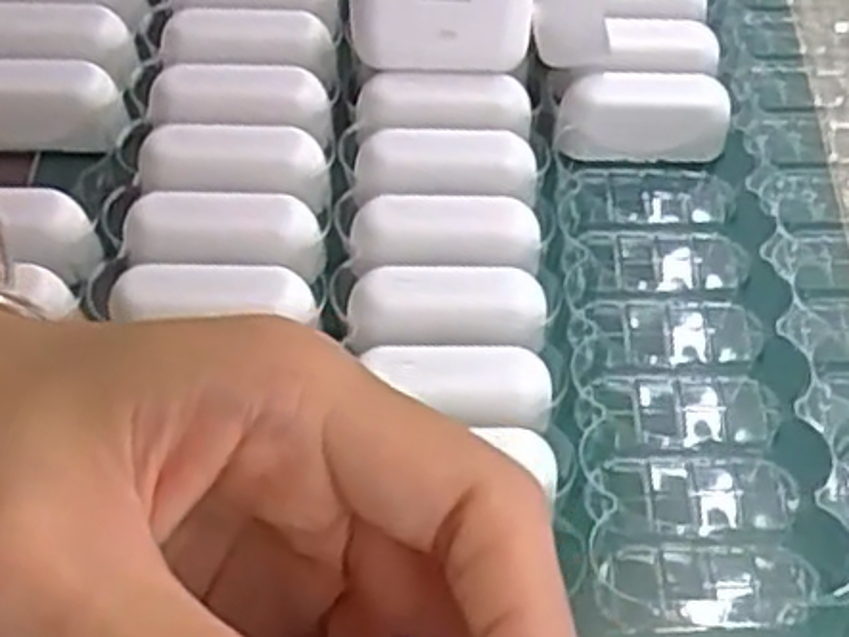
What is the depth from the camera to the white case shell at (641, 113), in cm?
42.1
